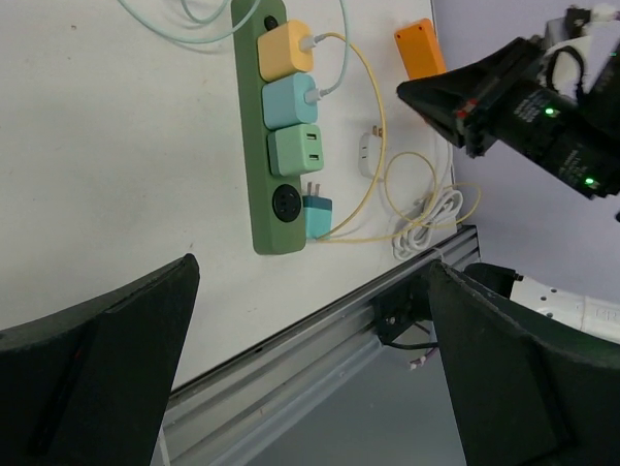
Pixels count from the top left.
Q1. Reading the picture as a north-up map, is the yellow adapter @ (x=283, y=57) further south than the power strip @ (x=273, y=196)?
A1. no

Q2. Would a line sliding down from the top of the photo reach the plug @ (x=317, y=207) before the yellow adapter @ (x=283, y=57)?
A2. no

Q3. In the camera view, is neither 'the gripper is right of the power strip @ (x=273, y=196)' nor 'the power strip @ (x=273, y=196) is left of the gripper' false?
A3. yes

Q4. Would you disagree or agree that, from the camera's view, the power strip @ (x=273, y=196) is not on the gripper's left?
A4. disagree

